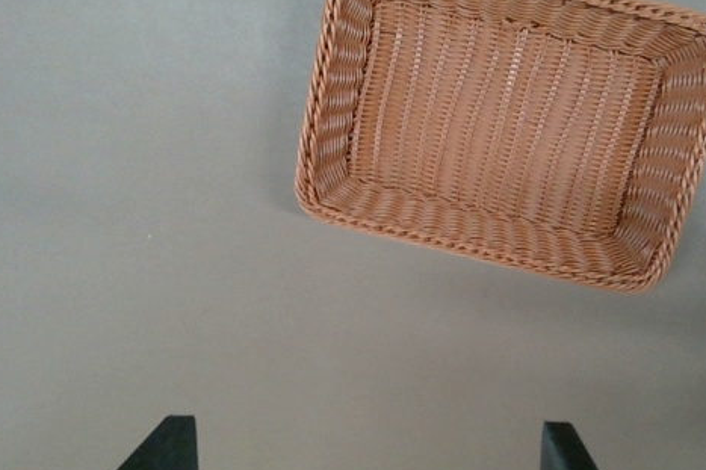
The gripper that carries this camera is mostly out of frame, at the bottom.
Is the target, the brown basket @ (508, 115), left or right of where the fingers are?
right
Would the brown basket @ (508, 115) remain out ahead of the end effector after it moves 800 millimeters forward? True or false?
false
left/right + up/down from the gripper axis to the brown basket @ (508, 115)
107 millimeters to the right / 138 millimeters up
